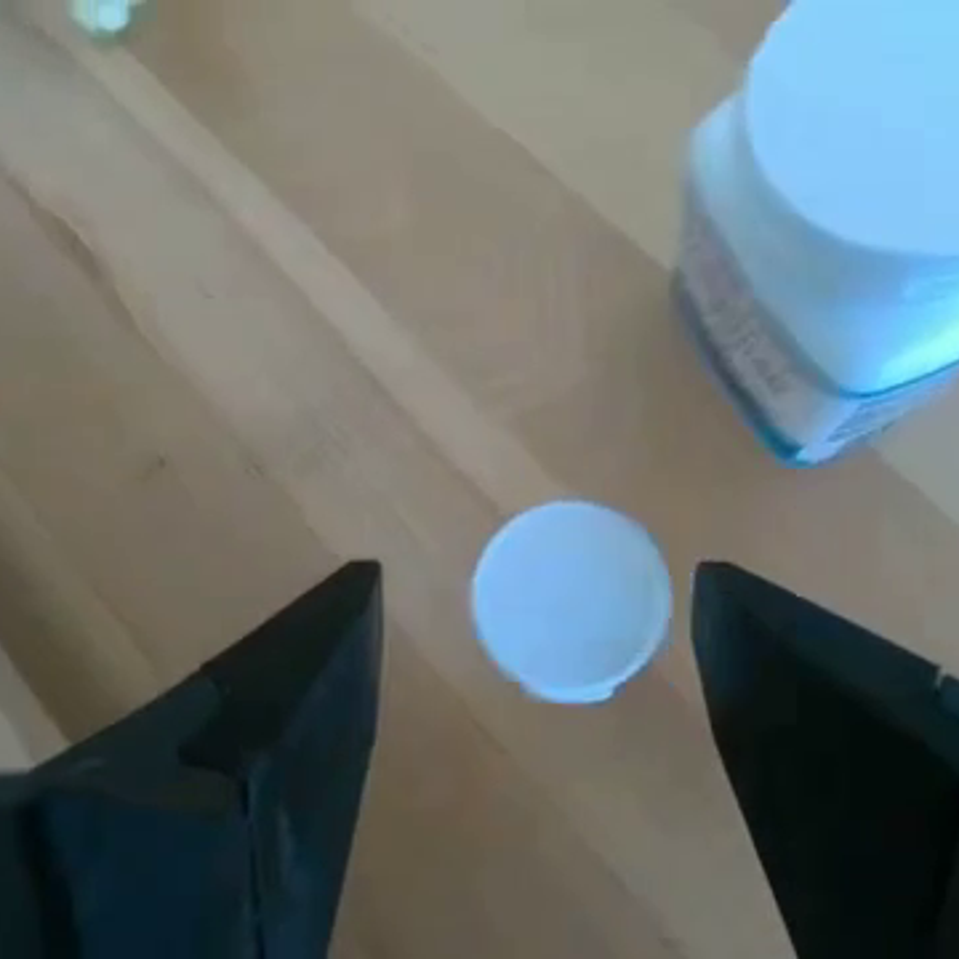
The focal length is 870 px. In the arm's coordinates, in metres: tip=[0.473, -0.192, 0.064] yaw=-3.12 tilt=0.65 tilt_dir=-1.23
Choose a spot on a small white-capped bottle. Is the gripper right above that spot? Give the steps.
Small white-capped bottle: pixel (571, 600)
Going straight down, the gripper lands at: (537, 623)
Error right in the picture ≈ 0.004 m
Error up in the picture ≈ 0.003 m
Picture right, in the arm's axes = (cos(yaw), sin(yaw)) = (cos(-3.12), sin(-3.12)) = (-1.000, -0.022)
Picture up, in the arm's axes = (-sin(yaw), cos(yaw)) = (0.022, -1.000)
Move = error right · picture right + error up · picture up = 0.004 · (-1.000, -0.022) + 0.003 · (0.022, -1.000) = (-0.004, -0.003) m
Goal = tip + move = (0.473, -0.192) + (-0.004, -0.003) = (0.469, -0.195) m
Distance to move = √((-0.004)² + (-0.003)²) = 0.005 m
Lined up (within 0.02 m)? 0.005 < 0.02, so yes
